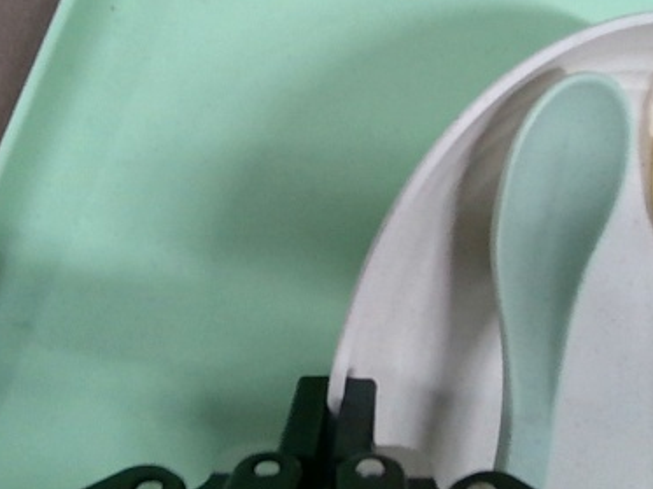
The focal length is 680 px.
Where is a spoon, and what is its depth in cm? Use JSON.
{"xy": [566, 167], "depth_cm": 18.2}
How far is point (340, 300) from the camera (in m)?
0.207
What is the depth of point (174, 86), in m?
0.182
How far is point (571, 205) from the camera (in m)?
0.187
